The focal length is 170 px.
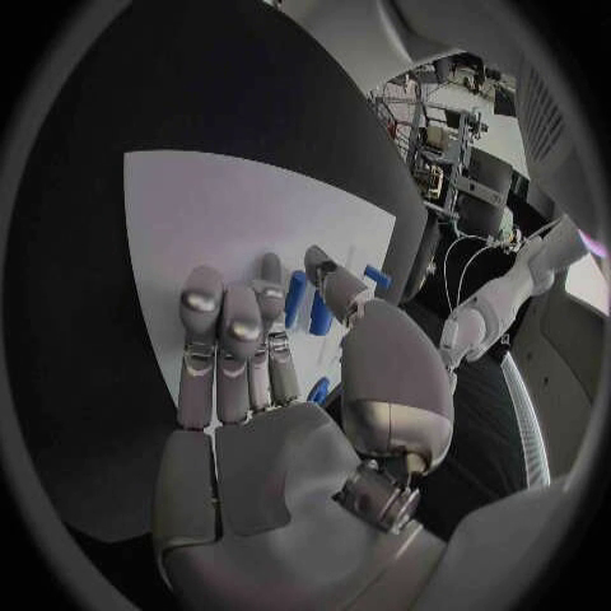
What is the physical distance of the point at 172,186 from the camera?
70 millimetres

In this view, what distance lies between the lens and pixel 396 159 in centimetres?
22.2

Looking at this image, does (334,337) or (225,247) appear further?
(334,337)

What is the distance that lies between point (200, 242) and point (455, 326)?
1.546 ft

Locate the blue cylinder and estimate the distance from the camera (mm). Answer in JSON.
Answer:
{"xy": [295, 297], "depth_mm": 157}

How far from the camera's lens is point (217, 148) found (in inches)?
3.08

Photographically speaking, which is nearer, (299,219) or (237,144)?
(237,144)

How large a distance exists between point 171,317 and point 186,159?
3.23 inches

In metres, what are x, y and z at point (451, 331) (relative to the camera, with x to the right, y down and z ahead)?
(0.346, 0.049, 0.303)

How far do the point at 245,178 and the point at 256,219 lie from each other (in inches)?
1.01

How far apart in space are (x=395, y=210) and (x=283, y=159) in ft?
0.908

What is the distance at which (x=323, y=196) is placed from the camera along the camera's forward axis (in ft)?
0.499

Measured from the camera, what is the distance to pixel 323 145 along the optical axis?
0.128 metres

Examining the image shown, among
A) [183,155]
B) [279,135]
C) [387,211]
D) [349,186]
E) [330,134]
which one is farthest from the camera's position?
[387,211]

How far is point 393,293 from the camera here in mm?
546

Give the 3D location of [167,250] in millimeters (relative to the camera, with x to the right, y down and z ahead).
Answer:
(-81, -27, 82)

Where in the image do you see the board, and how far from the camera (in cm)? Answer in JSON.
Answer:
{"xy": [191, 215], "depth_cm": 8.5}

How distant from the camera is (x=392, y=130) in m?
1.026

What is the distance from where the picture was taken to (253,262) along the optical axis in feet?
0.431
